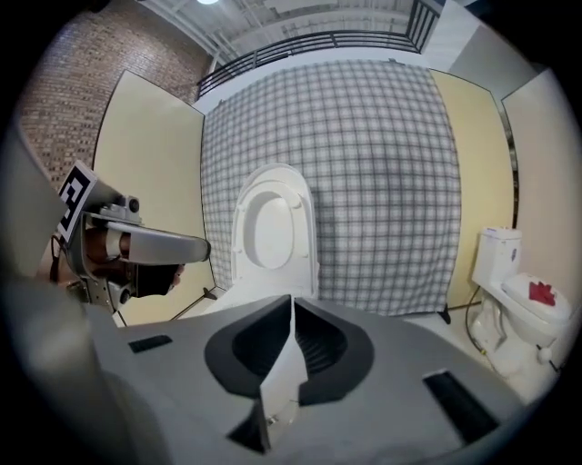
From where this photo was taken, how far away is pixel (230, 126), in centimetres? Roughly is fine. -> 86 cm or so.
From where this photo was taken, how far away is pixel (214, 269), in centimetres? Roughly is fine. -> Maybe 119 cm.
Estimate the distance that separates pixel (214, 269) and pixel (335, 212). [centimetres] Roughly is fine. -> About 119 cm.
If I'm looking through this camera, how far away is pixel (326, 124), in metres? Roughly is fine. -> It's about 0.63 m away.
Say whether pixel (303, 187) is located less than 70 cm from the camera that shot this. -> Yes
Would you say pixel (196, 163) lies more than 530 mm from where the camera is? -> Yes
